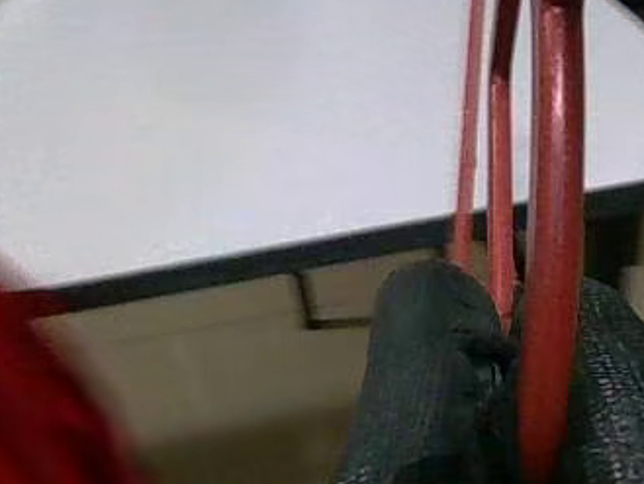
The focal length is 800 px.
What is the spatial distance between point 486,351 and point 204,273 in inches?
10.50

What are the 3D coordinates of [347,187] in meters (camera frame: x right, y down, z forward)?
(0.012, -0.025, 0.360)

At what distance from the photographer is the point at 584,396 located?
6.2 centimetres

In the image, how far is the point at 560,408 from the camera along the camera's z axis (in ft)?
0.197

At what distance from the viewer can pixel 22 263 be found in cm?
34.7

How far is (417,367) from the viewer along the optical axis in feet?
0.221

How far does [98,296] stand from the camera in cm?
32.9

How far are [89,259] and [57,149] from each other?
0.360ft

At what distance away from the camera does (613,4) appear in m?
0.494

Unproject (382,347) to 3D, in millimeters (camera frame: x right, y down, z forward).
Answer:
(6, 10, 73)

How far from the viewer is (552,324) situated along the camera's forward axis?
61 mm

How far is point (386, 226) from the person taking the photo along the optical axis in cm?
32.9

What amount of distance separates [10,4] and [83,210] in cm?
32.7

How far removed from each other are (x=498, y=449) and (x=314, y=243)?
0.888ft

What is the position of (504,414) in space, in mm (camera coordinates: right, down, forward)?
(15, 14, 62)

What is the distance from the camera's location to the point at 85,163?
0.414 m
